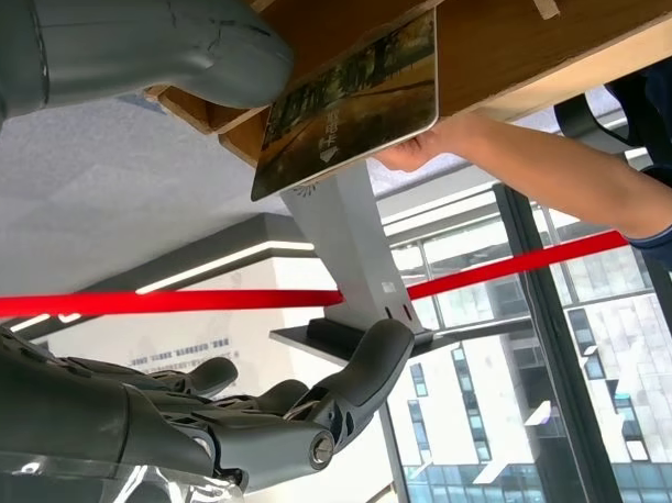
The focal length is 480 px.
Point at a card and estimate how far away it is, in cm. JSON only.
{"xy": [364, 107], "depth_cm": 11.3}
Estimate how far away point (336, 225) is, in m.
1.219
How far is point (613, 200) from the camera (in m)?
0.510
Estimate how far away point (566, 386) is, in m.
2.504
